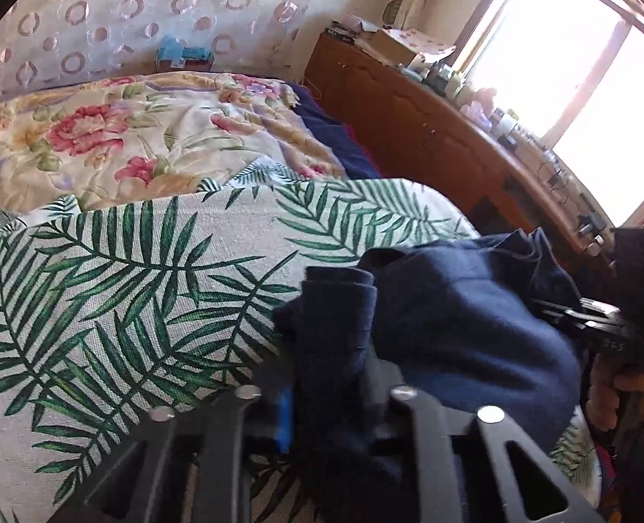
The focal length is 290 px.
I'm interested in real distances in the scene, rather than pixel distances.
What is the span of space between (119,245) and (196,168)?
48.3cm

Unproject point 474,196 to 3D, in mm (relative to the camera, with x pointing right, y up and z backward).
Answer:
(626, 273, -1042)

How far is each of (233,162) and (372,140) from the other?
1.014m

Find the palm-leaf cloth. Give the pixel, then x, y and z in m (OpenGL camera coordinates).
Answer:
[125, 291], at (-0.091, -0.013, -0.110)

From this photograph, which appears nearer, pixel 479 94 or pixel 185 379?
pixel 185 379

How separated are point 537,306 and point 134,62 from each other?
1.864 meters

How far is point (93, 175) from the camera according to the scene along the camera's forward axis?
0.418 metres

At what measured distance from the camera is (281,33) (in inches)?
52.47

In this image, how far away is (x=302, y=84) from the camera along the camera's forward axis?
1.727 meters

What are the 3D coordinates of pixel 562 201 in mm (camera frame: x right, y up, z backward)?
(1112, 290, -960)

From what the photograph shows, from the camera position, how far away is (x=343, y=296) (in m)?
0.090

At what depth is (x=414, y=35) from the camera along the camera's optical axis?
1.261 meters

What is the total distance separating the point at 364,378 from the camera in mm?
87

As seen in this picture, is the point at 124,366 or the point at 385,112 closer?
the point at 124,366

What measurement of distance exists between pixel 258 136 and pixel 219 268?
2.216 feet

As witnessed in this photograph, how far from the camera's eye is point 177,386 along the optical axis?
97 millimetres

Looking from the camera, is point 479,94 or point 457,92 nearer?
point 479,94

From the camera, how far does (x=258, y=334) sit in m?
0.126

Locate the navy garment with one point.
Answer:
[463, 328]
